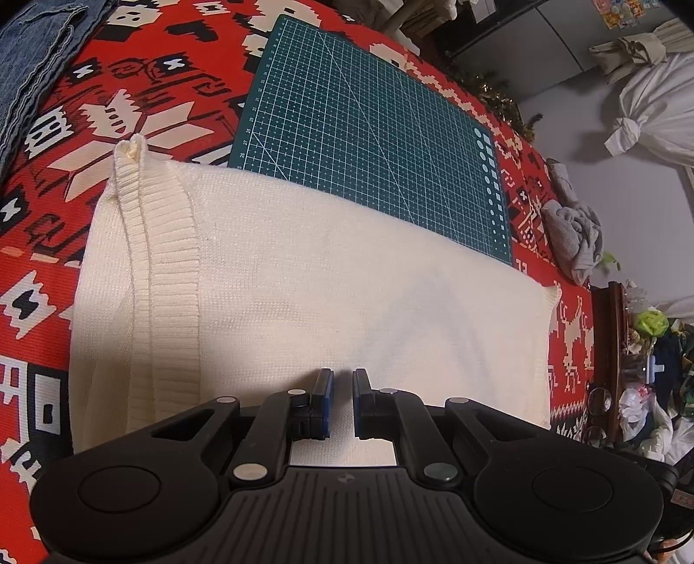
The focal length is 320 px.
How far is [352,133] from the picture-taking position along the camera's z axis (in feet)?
0.72

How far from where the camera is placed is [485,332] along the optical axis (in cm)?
24.8

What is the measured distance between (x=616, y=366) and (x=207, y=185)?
102.1 centimetres

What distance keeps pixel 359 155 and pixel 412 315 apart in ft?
0.40

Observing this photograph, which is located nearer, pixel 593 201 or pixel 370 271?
pixel 370 271

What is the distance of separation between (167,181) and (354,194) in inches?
4.80

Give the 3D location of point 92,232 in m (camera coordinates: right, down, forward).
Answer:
(-0.123, -0.034, 0.118)

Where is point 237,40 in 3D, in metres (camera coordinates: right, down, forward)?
(-0.084, -0.201, 0.176)

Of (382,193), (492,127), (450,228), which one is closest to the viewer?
(382,193)

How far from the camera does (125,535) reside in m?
0.03

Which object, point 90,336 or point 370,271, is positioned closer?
point 90,336

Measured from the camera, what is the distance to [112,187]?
120 mm

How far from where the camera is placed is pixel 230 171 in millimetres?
152

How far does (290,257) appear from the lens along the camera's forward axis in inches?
6.57

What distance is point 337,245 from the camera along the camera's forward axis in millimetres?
183

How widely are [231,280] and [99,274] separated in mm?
68

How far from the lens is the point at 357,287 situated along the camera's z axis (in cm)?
18.7

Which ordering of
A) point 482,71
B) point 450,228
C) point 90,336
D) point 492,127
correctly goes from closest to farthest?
point 90,336
point 450,228
point 492,127
point 482,71

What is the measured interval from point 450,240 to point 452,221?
1.39 inches

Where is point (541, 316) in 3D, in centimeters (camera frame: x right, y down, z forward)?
(21.5, 1.5, 30.9)

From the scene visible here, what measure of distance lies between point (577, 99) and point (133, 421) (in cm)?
197.0

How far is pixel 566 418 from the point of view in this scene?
0.37 metres

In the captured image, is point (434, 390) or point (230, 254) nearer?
point (230, 254)
